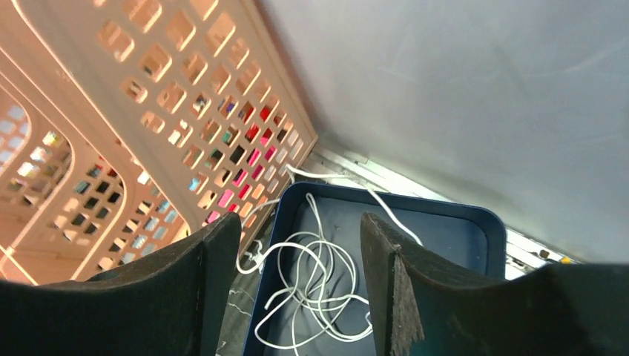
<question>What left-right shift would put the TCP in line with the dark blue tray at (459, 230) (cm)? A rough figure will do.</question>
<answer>For the dark blue tray: 14 centimetres to the right.</answer>
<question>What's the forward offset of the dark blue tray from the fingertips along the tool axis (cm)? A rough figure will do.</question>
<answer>About 7 centimetres along the axis.</answer>
